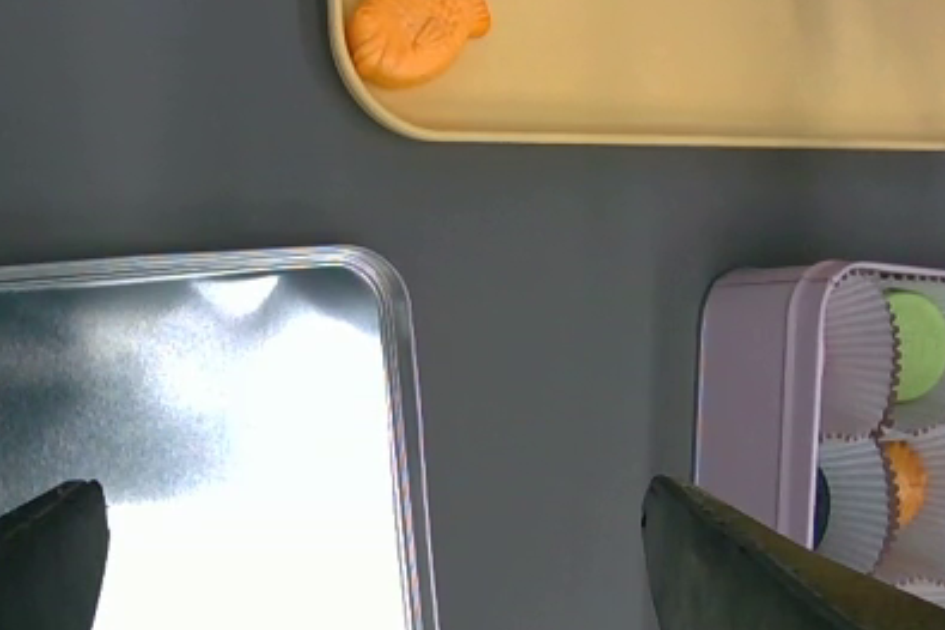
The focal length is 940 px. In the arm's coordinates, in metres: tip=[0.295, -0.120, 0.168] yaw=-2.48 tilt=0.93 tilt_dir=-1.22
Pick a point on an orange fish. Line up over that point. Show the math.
Orange fish: at (419, 10)
Going straight down, the gripper lands at: (197, 444)
Error right in the image ≈ 0.065 m
Error up in the image ≈ 0.133 m
Image right, in the arm's axes = (cos(yaw), sin(yaw)) = (cos(-2.48), sin(-2.48)) = (-0.789, -0.614)
Image up, in the arm's axes = (-sin(yaw), cos(yaw)) = (0.614, -0.789)
Move = error right * image right + error up * image up = 0.065 * (-0.789, -0.614) + 0.133 * (0.614, -0.789) = (0.030, -0.145) m
New position = tip + move = (0.295, -0.120) + (0.030, -0.145) = (0.325, -0.265) m
Distance to move = sqrt(0.030^2 + (-0.145)^2) = 0.148 m
Lined up before the move (within 0.02 m)? 0.148 >= 0.02, so no
